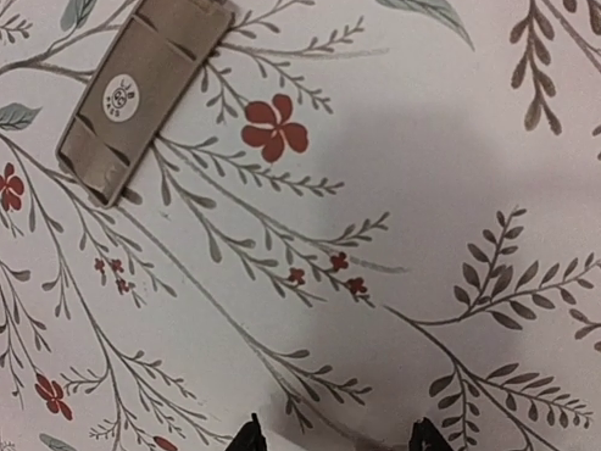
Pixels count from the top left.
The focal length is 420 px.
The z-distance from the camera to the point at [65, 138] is 9 centimetres.
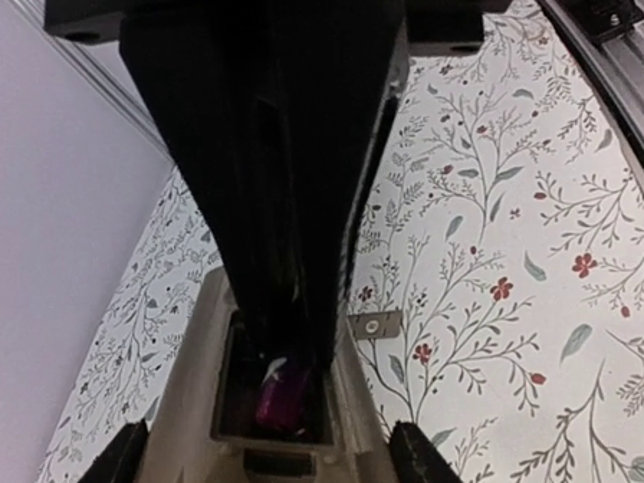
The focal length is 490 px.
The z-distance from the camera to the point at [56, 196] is 70 centimetres.
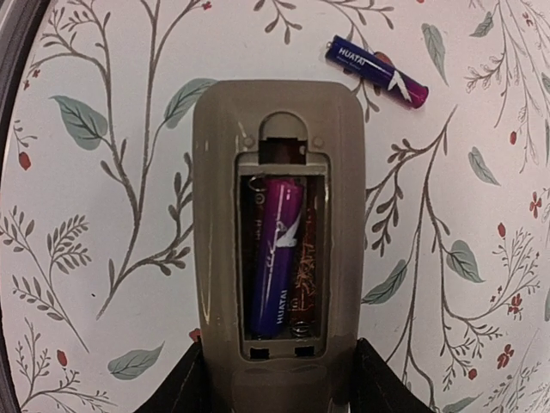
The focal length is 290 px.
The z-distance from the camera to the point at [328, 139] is 7 centimetres.
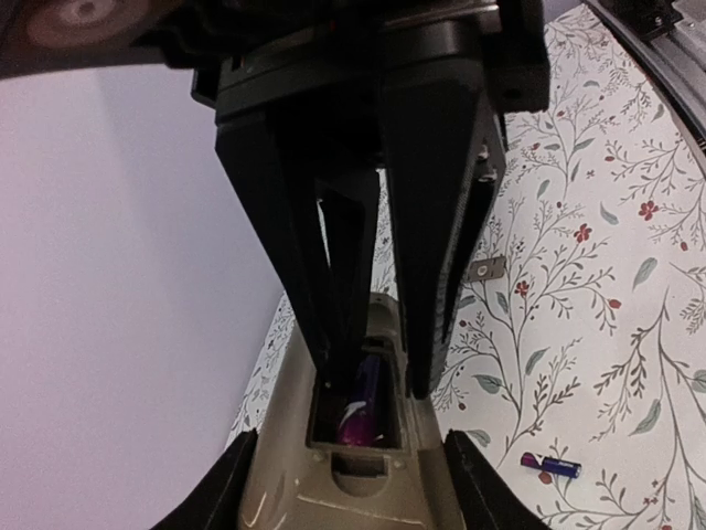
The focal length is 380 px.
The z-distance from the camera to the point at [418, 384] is 9 centimetres.
